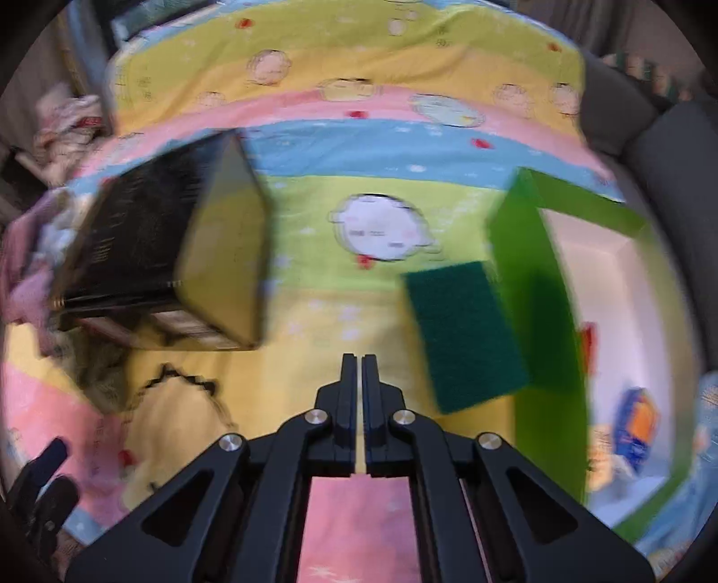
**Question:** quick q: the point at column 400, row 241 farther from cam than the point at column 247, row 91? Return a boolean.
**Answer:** false

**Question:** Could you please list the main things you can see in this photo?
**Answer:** Patterned fabric, black-topped box, green open box, dark green rectangular object, gripper

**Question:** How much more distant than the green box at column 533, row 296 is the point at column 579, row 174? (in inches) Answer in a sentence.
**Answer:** It's 5.3 in farther away.

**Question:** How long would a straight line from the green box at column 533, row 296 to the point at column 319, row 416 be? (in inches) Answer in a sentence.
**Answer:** That's roughly 5.4 in.

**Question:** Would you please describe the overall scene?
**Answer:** A black gripper reaches over a colorful striped fabric printed with cartoon faces. A dark box with a yellowish side sits on the left, while an open green box with a white interior holds a few small items on the right. A dark green rectangular object lies beside the green box, and grey cushioned seating is partly visible in the background.

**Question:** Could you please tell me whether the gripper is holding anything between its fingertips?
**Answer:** No, there is nothing between the gripper's fingertips.

